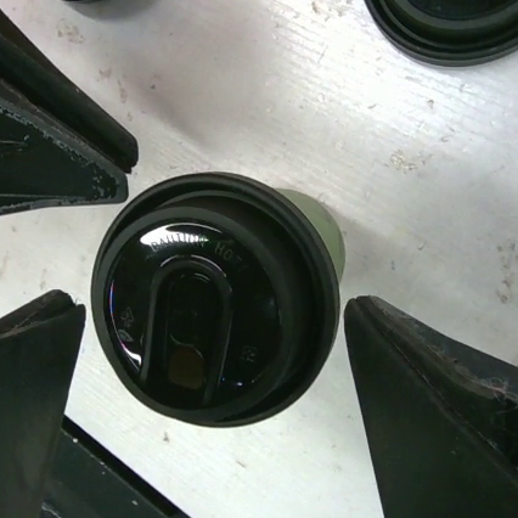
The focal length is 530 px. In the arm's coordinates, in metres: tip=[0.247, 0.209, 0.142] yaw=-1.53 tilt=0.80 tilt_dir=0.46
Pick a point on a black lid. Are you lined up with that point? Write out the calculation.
Black lid: pixel (215, 292)
Spot straight below the gripper: (226, 291)
Gap right in the picture ≈ -0.003 m
Gap up in the picture ≈ -0.001 m
Picture right, in the arm's axes = (cos(yaw), sin(yaw)) = (cos(-1.53), sin(-1.53)) = (0.041, -0.999)
Picture up, in the arm's axes = (-sin(yaw), cos(yaw)) = (0.999, 0.041)
Move = gap right × picture right + gap up × picture up = -0.003 × (0.041, -0.999) + (-0.001) × (0.999, 0.041) = (-0.001, 0.003) m
Target = tip + move = (0.247, 0.209) + (-0.001, 0.003) = (0.246, 0.212) m
Distance to move = √((-0.001)² + 0.003²) = 0.003 m
Lined up (within 0.02 m)? 0.003 < 0.02, so yes
